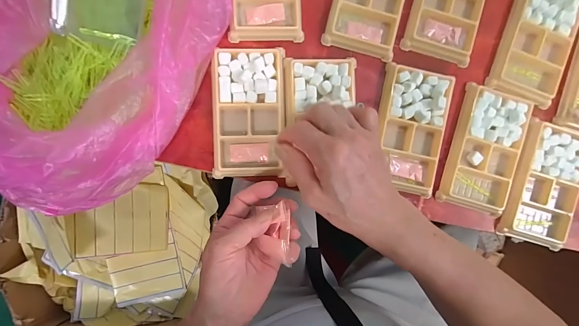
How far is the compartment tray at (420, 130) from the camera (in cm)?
33.0
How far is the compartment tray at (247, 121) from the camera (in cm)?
31.8
